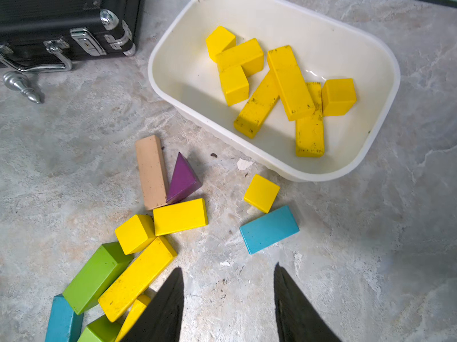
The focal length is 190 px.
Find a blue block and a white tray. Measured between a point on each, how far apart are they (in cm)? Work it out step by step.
Blue block: at (275, 226), depth ≈ 21.2 cm
White tray: at (336, 51), depth ≈ 22.4 cm
Difference in the image plane ≈ 20.0 cm
Depth difference = 22.4 − 21.2 = 1.2 cm
Distance = √(difference in the image plane² + depth difference²) = √(20.0² + 1.2²) = 20.0 cm
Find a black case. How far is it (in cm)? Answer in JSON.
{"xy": [20, 34], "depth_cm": 27.1}
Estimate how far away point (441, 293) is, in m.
0.194
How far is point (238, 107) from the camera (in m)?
0.264
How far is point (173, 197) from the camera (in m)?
0.217
